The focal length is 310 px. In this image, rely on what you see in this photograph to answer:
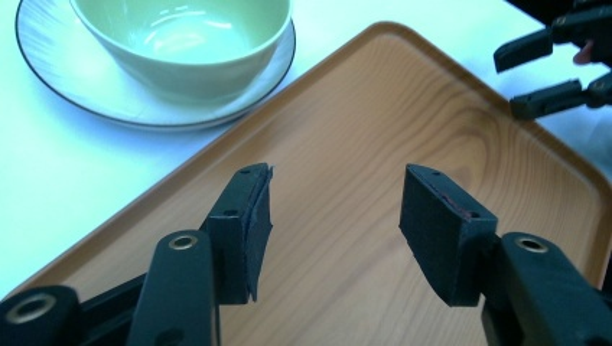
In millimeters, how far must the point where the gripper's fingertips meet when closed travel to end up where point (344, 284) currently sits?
104

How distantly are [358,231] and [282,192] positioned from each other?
58 mm

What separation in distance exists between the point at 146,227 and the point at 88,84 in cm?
10.9

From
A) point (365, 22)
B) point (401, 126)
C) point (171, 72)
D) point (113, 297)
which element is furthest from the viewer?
point (365, 22)

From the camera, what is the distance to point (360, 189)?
22.8 cm

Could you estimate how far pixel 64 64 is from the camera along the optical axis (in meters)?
0.209

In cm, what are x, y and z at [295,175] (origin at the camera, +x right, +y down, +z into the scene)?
(-0.8, 0.1, 22.2)

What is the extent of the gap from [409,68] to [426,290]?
19.8cm

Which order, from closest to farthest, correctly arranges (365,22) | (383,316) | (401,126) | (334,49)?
(383,316), (401,126), (334,49), (365,22)

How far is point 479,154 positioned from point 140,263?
10.49 inches

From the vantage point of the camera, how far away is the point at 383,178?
236 mm

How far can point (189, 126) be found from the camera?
192 mm

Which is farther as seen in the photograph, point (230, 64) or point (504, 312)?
point (230, 64)

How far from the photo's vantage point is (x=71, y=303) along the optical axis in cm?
5.5

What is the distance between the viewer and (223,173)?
0.211 meters

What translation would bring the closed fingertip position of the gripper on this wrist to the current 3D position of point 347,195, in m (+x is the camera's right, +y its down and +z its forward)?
(0.020, 0.008, 0.110)

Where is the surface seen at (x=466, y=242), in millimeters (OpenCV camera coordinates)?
(37, 16, 72)

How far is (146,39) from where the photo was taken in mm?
238

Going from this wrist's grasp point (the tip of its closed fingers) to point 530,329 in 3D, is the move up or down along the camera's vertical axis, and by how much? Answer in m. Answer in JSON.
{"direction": "down", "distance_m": 0.019}

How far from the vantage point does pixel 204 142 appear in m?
0.221

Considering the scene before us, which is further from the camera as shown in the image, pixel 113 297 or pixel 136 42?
pixel 136 42

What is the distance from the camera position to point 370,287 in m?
0.198

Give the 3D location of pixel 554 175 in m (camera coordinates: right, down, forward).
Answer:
(0.220, 0.002, 0.275)

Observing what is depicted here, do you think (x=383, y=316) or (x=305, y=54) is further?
(x=305, y=54)

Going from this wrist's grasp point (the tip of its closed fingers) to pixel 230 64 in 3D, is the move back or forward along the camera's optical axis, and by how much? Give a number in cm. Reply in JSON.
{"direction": "forward", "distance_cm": 5.5}

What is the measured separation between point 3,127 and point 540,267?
27.4 centimetres

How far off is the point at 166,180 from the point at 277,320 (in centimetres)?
10.6
